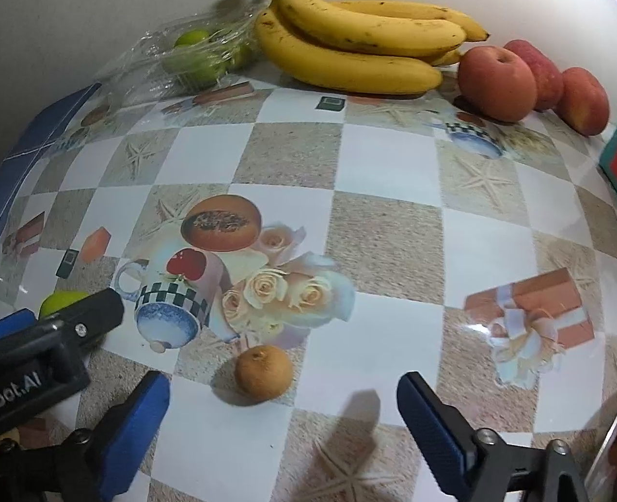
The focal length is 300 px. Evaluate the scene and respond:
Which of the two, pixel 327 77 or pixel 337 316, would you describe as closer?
pixel 337 316

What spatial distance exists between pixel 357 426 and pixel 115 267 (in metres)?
0.177

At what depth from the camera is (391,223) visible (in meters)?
0.165

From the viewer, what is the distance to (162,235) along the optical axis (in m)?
0.176

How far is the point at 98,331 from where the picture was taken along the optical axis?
100 mm

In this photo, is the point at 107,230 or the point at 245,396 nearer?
the point at 245,396

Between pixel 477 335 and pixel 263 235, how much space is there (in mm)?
129

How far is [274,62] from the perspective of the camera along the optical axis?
0.229 meters

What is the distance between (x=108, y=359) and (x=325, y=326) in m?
0.132

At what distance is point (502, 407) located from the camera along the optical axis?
113 millimetres

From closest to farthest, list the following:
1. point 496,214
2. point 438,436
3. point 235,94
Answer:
point 438,436 < point 496,214 < point 235,94

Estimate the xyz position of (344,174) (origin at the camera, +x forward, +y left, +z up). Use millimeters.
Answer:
(183, -23, 49)

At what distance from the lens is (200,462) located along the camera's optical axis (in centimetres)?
11.2

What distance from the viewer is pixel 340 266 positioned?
0.155m

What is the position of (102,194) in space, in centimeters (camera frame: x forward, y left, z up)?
(20.4, 17.0, 5.4)

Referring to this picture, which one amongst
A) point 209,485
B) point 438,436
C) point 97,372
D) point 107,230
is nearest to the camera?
point 438,436

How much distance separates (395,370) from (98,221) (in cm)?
23.1

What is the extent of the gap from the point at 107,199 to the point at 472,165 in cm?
27.8

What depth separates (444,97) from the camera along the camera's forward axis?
22.4 centimetres

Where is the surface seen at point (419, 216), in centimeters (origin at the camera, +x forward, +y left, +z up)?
(16.5, -6.5, 2.1)

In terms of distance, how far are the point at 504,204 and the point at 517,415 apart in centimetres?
12.9

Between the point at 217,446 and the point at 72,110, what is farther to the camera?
the point at 72,110

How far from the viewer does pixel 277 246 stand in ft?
0.539
